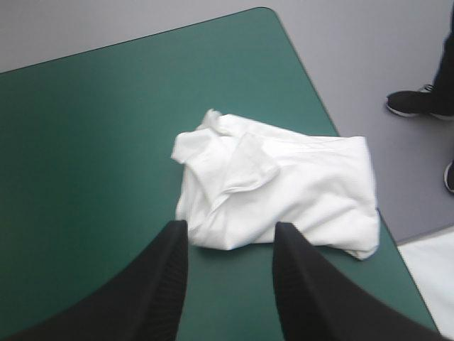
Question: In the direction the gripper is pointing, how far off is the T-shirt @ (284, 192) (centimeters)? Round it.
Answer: 31 centimeters.

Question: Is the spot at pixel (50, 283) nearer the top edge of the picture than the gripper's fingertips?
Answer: No.

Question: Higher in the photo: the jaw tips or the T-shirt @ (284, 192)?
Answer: The T-shirt @ (284, 192).

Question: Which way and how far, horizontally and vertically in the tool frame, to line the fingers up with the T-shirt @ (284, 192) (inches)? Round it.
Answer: 3 inches to the right, 5 inches down.

